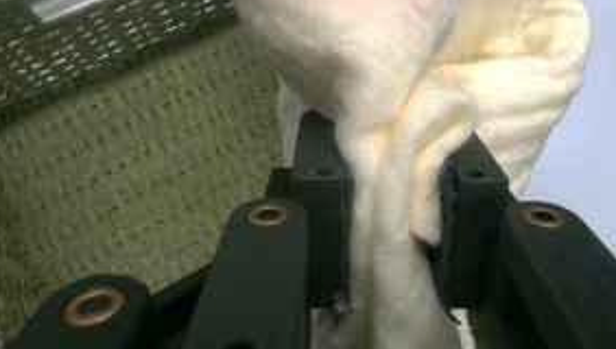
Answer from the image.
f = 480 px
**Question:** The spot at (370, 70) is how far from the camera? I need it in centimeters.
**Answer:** 9.0 cm

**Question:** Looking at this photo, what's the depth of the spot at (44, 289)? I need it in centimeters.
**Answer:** 33.9 cm

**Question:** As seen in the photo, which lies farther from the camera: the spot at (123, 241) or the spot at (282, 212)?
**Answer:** The spot at (123, 241)

